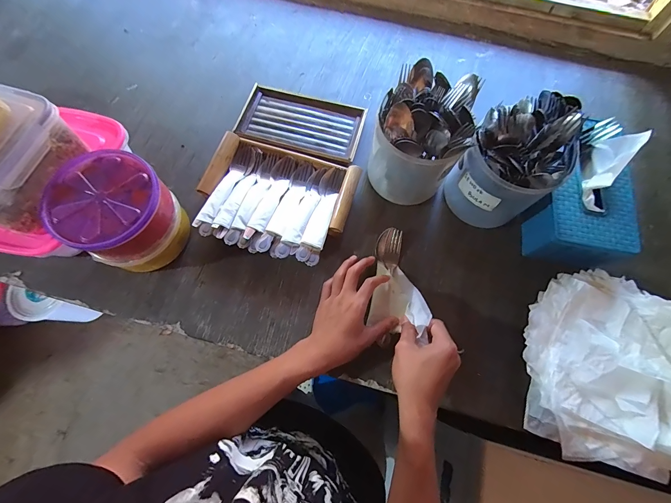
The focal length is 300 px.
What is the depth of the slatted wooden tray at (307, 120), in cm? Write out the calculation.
Edges: (244, 106), (359, 139)
Physical span ≈ 22.8 cm
Apparent span = √((359 - 244)² + (139 - 106)²) = 120 px
Distance from the camera = focal length × physical span / apparent span = 300 × 22.8 / 120 = 57.0 cm
